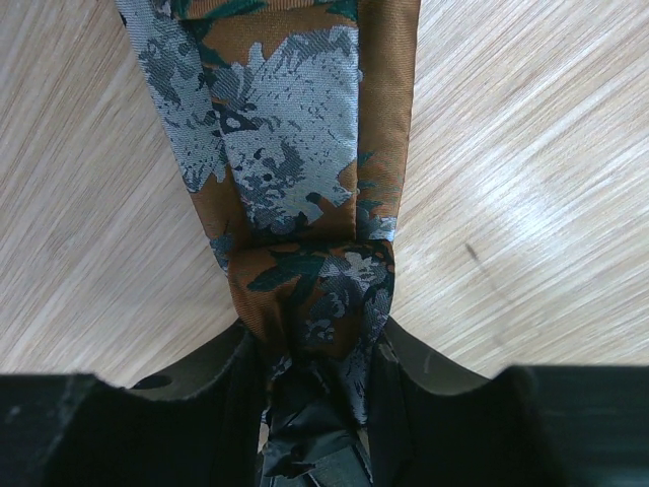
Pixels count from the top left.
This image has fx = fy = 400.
[request] Where along the depth axis is point x=119, y=253, counting from the camera?
[reply] The estimated depth of point x=119, y=253 from the camera is 12.8 centimetres.
[request] Estimate how far from the lens point x=372, y=52 is.
[reply] In this image, the depth of point x=372, y=52 is roughly 8.6 centimetres.
[request] does point x=402, y=350 sit closer to the lens than point x=492, y=260 does
Answer yes or no.
[reply] yes
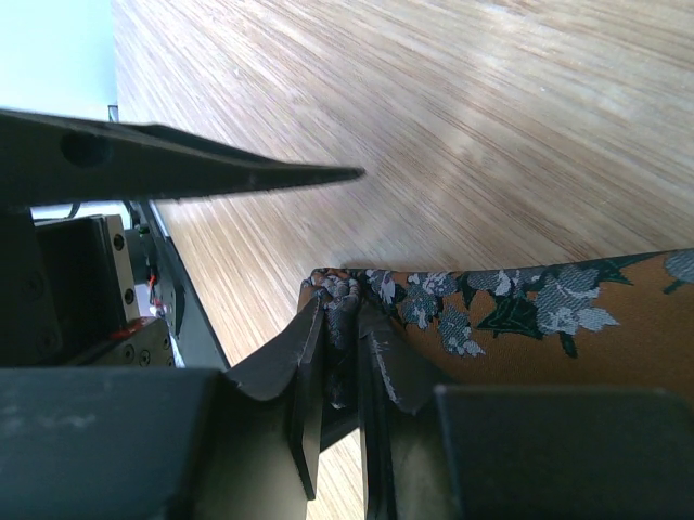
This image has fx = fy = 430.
[request] Where along the depth axis is point x=162, y=156, counting from the camera?
[reply] The estimated depth of point x=162, y=156 from the camera is 10.4 centimetres.
[request] Estimate how far from the lens point x=347, y=464 is.
[reply] In this image, the depth of point x=347, y=464 is roughly 18.8 centimetres.
[request] does point x=183, y=184 sit closer to the lens than point x=120, y=222 does
Answer yes or no.
[reply] yes
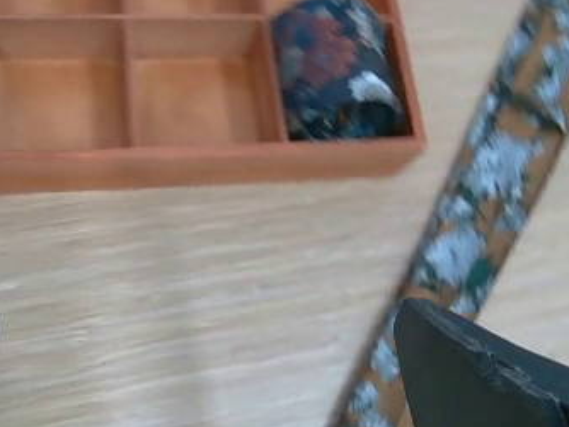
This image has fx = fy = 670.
[request] Where along the depth axis is point x=152, y=133, counting from the camera?
[reply] The estimated depth of point x=152, y=133 from the camera is 41.0 centimetres.
[request] Estimate how far from the lens point x=454, y=358 is.
[reply] In this image, the depth of point x=454, y=358 is roughly 12.3 centimetres.
